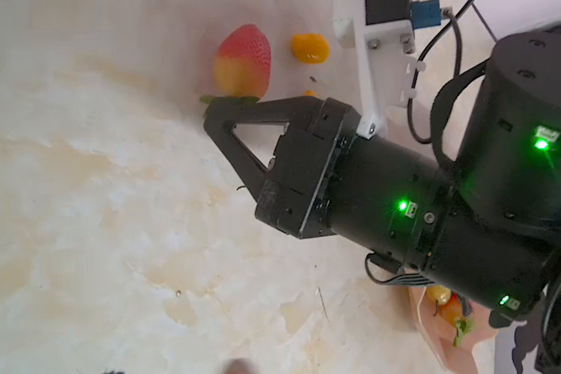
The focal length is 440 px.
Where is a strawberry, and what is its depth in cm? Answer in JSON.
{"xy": [241, 58], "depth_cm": 28.0}
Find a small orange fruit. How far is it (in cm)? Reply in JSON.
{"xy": [310, 47], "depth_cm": 37.0}
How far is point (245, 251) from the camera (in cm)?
32.2
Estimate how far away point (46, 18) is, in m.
0.223
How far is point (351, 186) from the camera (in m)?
0.223
